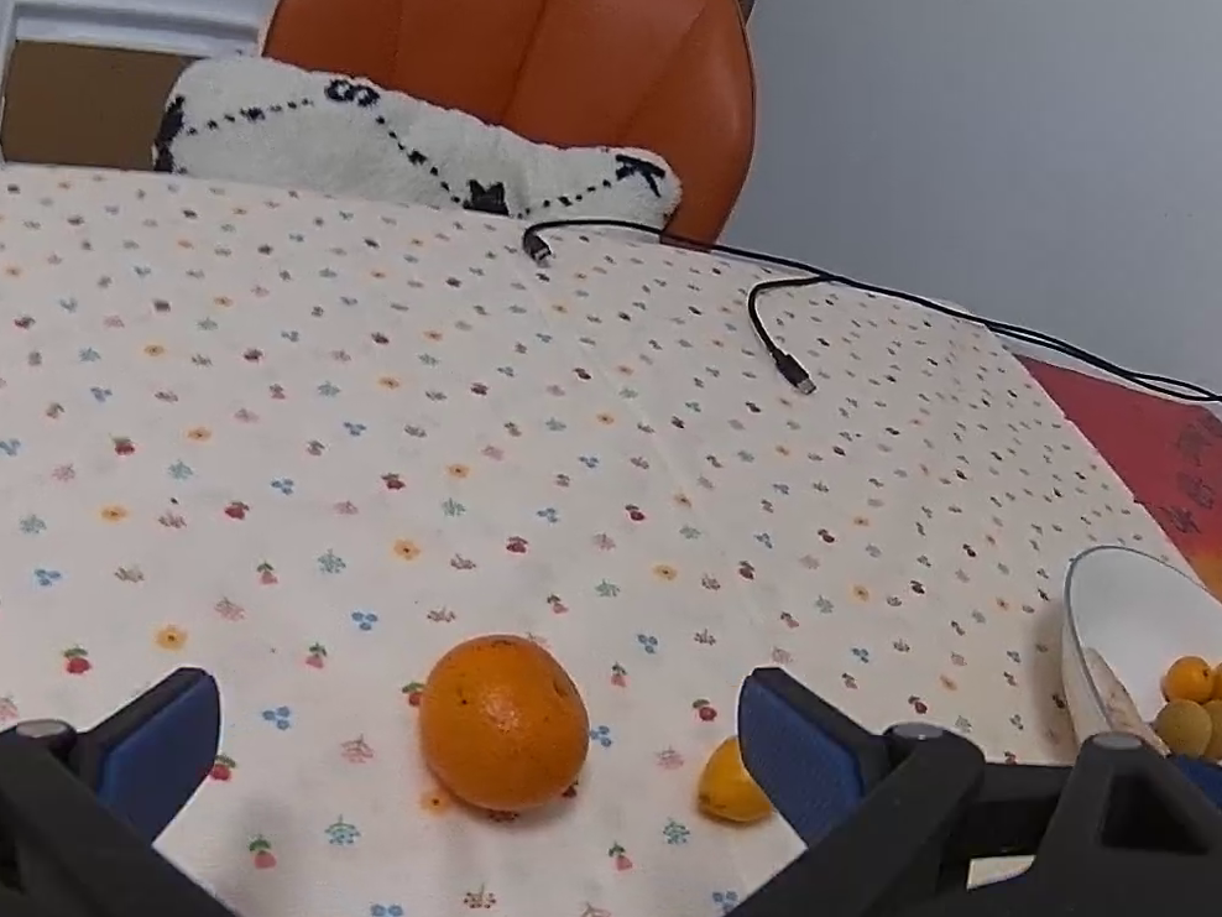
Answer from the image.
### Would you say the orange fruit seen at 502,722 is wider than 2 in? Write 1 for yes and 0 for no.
0

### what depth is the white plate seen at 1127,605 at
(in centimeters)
about 34.4 cm

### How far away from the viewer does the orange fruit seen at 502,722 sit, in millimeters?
about 199 mm

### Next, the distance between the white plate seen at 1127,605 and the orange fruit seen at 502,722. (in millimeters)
about 325 mm

